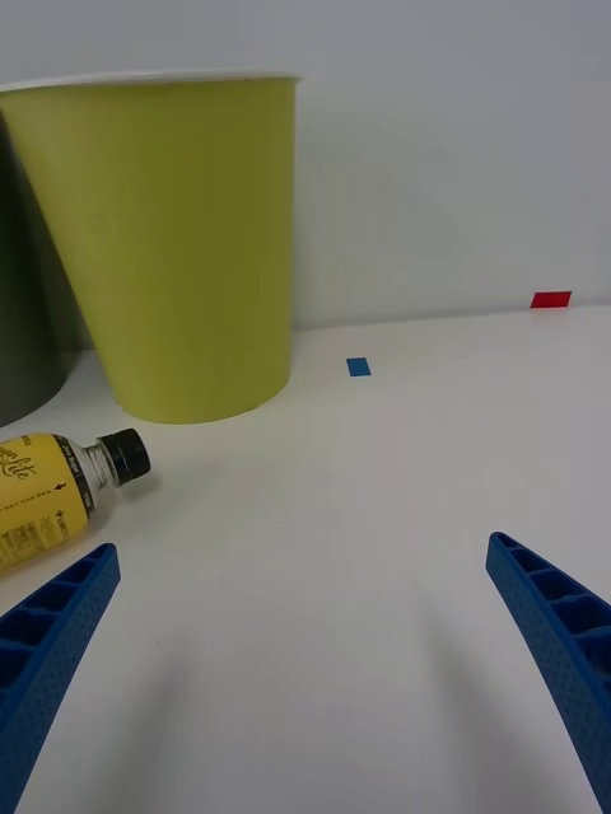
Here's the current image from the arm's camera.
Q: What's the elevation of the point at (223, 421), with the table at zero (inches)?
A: 0.0
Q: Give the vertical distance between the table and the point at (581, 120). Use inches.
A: 7.4
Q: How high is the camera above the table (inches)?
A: 8.1
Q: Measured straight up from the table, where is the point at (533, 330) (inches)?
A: 0.0
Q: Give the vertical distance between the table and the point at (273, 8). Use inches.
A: 11.1
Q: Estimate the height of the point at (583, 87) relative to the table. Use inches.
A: 8.4
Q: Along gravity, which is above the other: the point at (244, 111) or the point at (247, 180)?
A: point at (244, 111)
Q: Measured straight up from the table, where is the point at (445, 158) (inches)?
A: 6.4
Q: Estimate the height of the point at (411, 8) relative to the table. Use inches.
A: 10.9
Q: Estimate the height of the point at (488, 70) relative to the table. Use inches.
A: 9.1
